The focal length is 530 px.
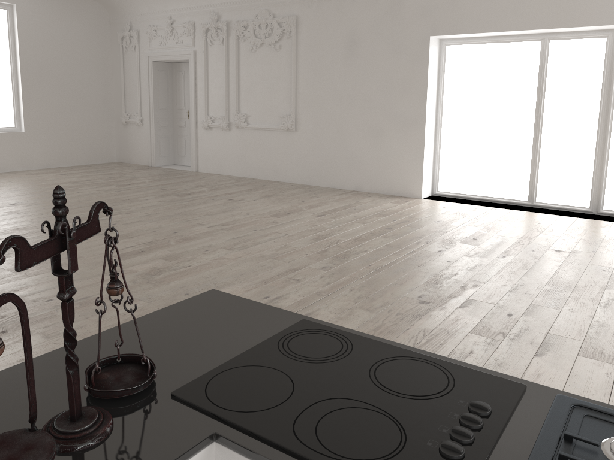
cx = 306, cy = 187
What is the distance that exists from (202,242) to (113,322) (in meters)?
2.14

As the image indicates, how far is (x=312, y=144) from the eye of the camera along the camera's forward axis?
9.82 m

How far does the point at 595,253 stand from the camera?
221 inches

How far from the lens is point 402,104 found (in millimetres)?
8707

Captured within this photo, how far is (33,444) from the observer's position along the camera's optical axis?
87 cm

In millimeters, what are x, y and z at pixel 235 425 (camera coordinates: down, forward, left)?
(470, 1046, 140)

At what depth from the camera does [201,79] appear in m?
11.3

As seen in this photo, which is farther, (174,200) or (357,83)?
(357,83)

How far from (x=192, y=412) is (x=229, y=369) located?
18 centimetres

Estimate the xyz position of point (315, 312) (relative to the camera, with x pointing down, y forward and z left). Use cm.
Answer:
(92, 389, -6)

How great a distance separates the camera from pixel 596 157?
7.55m

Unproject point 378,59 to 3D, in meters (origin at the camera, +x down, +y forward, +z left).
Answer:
(-2.14, 8.86, -1.19)

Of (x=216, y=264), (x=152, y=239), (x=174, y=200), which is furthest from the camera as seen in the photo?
(x=174, y=200)

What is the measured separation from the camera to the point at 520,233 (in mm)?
6450

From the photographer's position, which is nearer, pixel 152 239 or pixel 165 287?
pixel 165 287

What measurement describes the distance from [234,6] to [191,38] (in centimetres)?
131

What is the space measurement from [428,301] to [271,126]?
6.65 meters

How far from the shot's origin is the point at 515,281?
4.66m

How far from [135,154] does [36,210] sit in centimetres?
563

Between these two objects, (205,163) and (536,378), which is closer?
(536,378)

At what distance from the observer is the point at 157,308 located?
12.9 ft

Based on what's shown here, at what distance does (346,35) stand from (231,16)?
8.93 ft

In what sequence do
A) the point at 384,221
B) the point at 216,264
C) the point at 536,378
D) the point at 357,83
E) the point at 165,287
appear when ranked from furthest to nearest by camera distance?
the point at 357,83, the point at 384,221, the point at 216,264, the point at 165,287, the point at 536,378
